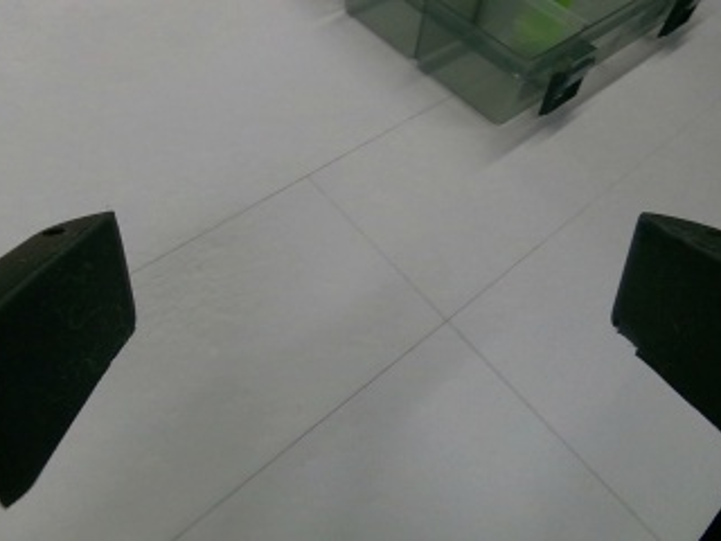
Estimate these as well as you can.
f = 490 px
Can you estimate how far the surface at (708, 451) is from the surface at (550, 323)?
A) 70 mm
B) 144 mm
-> A
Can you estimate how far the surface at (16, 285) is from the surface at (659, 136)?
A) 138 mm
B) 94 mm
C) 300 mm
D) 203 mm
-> C
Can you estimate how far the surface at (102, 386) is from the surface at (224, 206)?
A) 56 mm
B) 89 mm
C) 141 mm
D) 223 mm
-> B
